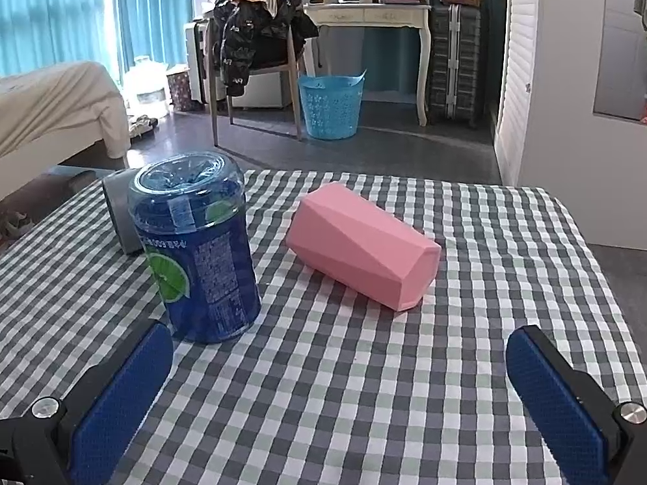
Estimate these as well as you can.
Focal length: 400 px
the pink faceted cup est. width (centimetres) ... 6
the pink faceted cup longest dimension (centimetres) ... 11
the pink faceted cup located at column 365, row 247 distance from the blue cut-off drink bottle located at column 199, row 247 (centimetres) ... 11
